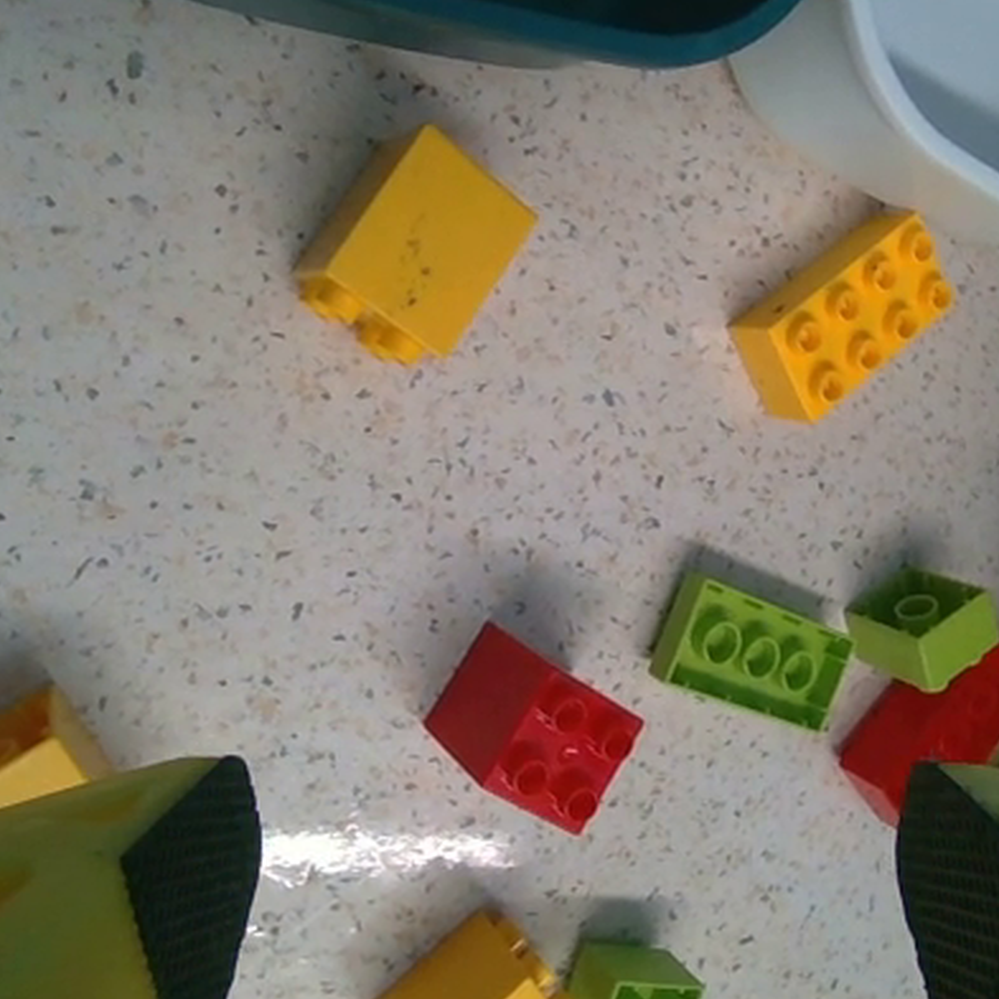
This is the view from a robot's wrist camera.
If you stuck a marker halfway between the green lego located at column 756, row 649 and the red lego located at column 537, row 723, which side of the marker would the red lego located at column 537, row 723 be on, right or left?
Left
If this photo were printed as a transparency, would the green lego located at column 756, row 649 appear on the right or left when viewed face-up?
Right
